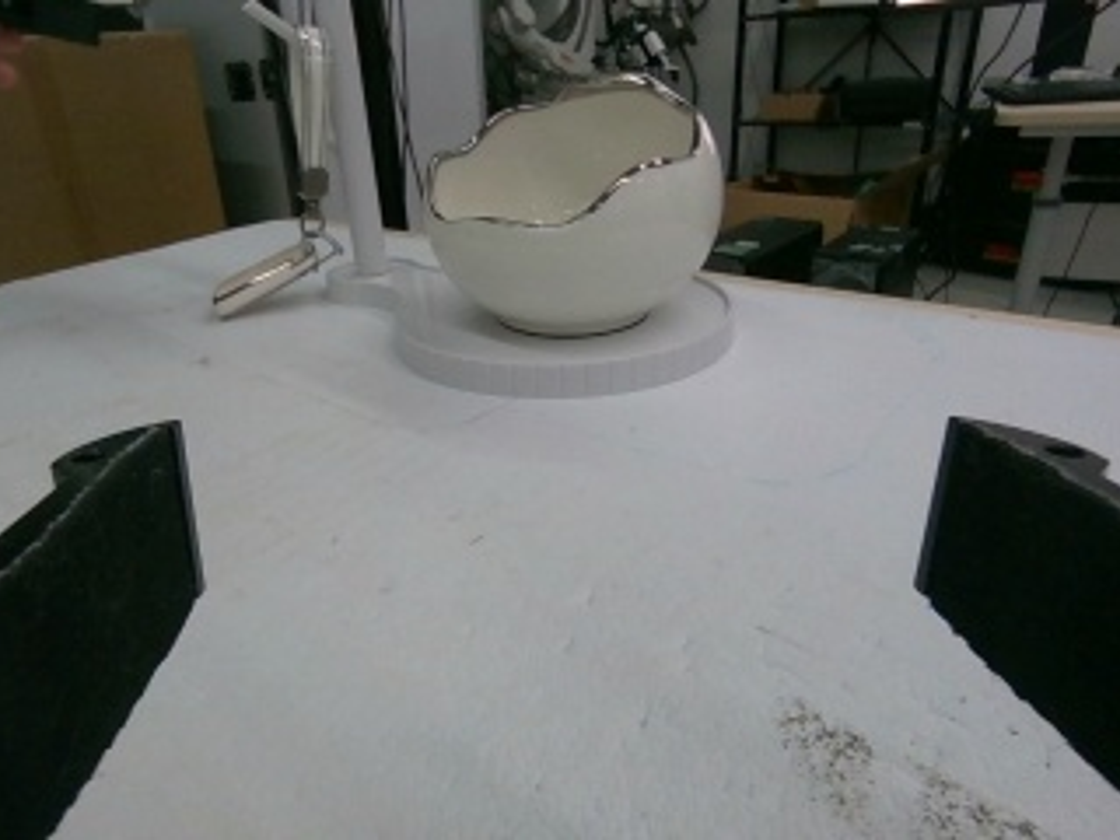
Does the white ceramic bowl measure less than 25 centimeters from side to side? Yes
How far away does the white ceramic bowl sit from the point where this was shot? 29.2 centimeters
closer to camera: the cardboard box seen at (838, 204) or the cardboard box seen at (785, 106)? The cardboard box seen at (838, 204)
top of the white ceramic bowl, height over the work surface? 10.7 centimeters
